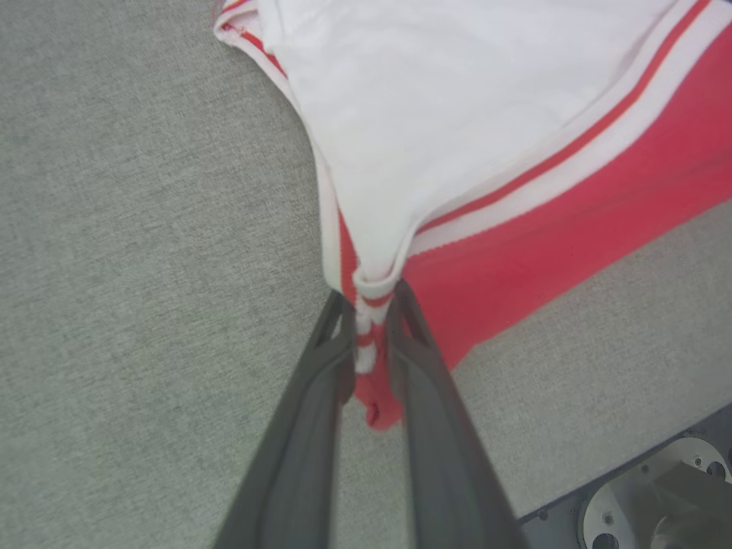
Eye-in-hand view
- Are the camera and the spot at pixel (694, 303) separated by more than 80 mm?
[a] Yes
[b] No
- a
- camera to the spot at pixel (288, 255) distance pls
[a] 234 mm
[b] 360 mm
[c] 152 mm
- c
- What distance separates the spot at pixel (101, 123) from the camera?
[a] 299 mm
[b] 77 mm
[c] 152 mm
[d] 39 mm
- c
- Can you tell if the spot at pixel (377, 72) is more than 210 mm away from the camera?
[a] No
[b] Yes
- a
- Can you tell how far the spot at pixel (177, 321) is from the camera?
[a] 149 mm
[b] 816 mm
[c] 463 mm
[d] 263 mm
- a
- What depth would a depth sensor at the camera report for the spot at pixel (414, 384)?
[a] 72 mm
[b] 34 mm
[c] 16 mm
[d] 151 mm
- a
